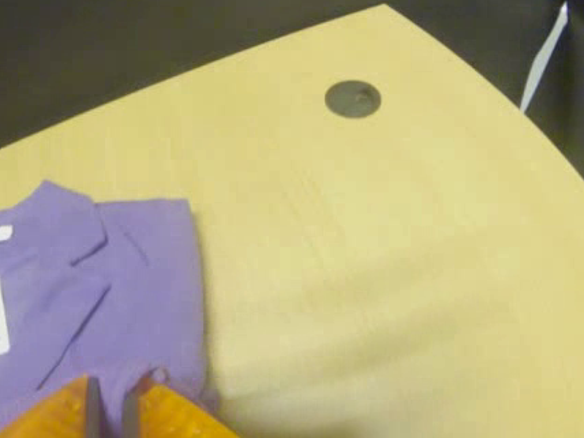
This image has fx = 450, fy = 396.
<question>Please determine whether the surface at (448, 318) is closer to the camera than the surface at (254, 168). (yes/no)</question>
<answer>yes</answer>
<question>Is the surface at (235, 419) or the surface at (81, 186) the nearer one?</question>
<answer>Should be the surface at (235, 419).</answer>
<question>Depth reading at the surface at (183, 339), in inches?</question>
<answer>It's roughly 11.2 inches from the lens.</answer>
<question>What's the z-distance of the surface at (78, 397) from the camera, in inches?</question>
<answer>Maybe 4.6 inches.</answer>
<question>What's the distance to the surface at (386, 321) from the camera position, in inches?</question>
<answer>Around 11.3 inches.</answer>
<question>how far away is the surface at (386, 321) from the surface at (235, 419)
Report lengths in inches.</question>
<answer>The distance is about 4.6 inches.</answer>
